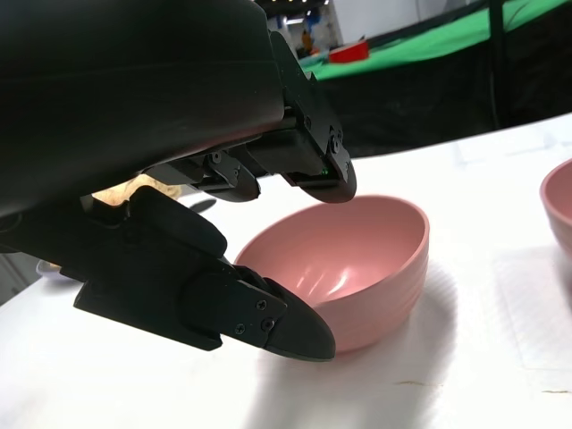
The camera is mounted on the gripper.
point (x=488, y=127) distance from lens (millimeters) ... 728
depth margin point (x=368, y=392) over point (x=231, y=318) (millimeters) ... 77
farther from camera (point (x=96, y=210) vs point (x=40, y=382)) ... point (x=40, y=382)
